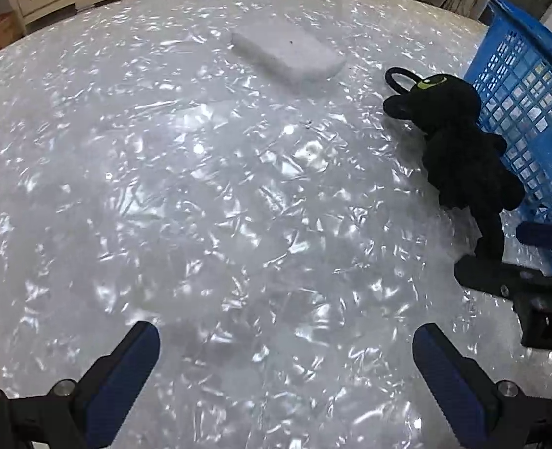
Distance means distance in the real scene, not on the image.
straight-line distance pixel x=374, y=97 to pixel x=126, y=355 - 26.5 centimetres
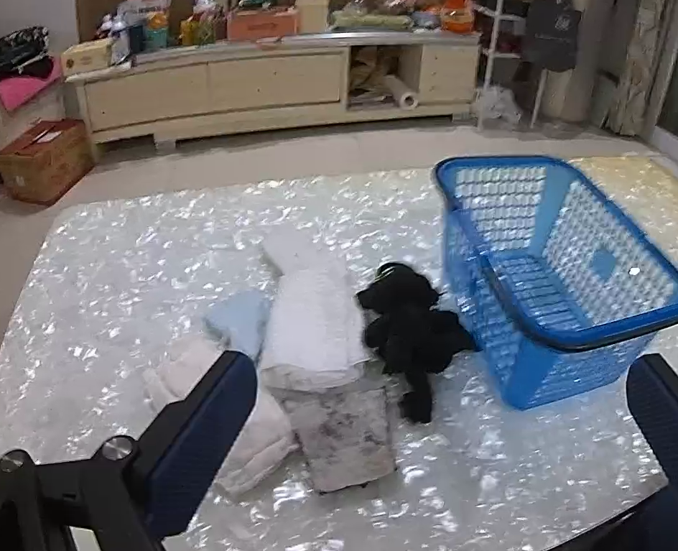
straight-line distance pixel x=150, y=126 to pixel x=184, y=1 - 59.0 centimetres
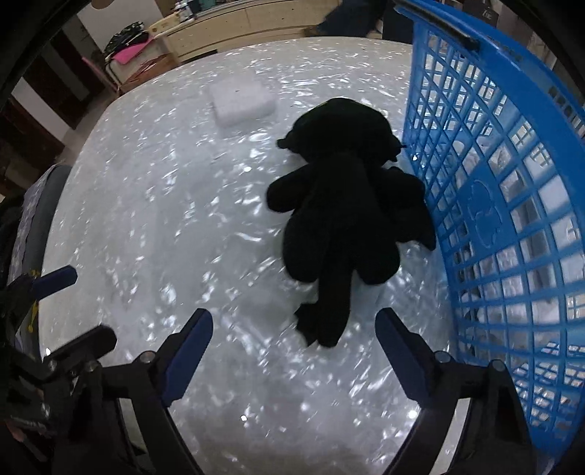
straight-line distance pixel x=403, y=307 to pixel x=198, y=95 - 35.7 centimetres
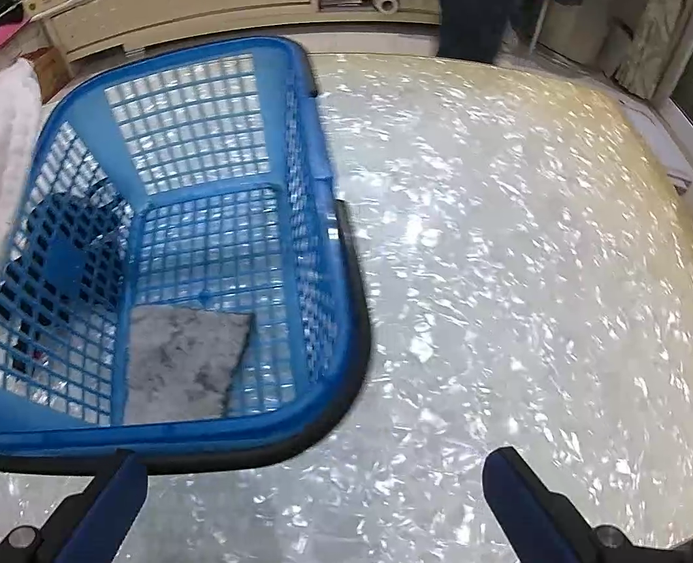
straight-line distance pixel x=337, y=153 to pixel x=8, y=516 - 43.2 centimetres
